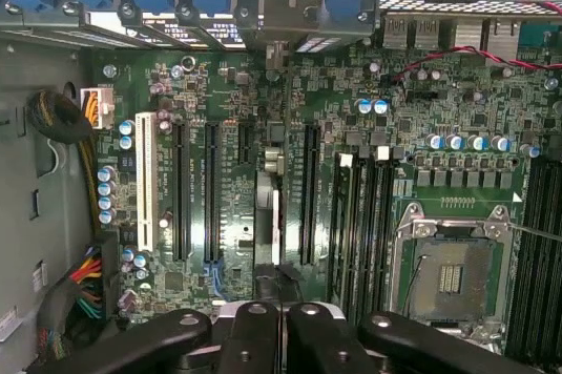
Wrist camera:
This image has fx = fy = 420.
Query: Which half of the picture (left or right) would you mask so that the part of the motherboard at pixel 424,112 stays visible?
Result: Left.
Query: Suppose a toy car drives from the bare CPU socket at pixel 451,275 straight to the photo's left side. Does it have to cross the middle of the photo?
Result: Yes.
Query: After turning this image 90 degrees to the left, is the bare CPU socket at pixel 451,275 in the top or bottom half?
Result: Top.
